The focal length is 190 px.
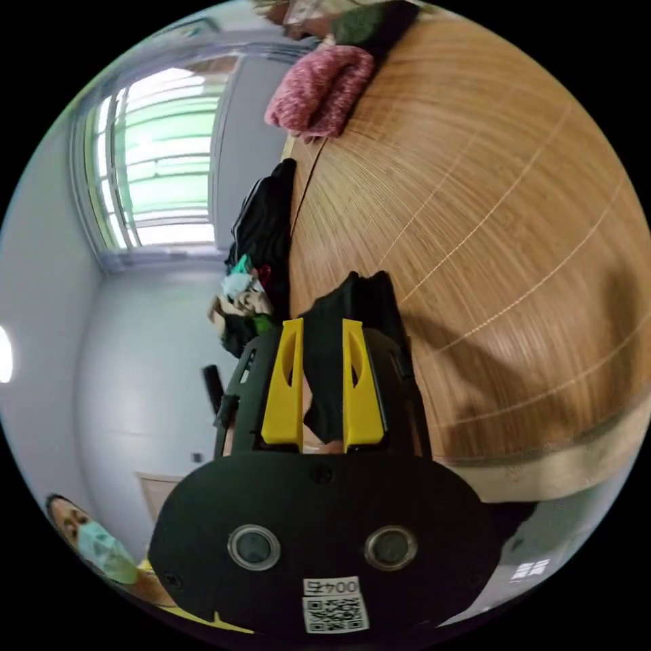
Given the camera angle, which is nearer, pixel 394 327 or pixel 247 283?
pixel 394 327

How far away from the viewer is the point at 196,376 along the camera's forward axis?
5.303 ft

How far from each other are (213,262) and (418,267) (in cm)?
267.0

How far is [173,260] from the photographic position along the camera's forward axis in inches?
73.80

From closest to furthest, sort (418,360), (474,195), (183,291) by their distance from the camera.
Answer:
(474,195) < (418,360) < (183,291)

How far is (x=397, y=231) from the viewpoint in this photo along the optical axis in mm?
187

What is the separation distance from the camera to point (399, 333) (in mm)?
191

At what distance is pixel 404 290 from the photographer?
0.609 feet

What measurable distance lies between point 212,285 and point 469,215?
2529 millimetres

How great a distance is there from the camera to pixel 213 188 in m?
1.335

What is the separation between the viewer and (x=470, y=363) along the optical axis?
0.121 m

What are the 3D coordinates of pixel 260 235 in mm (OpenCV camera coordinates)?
(-261, -372, 659)

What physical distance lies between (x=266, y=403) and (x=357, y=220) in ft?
0.921

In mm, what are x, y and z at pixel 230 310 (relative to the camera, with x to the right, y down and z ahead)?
(-406, -89, 734)

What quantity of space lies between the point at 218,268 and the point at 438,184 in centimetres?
263.8

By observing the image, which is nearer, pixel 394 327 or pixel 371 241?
pixel 394 327

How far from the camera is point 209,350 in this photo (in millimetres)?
1777

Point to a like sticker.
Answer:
[330, 603]
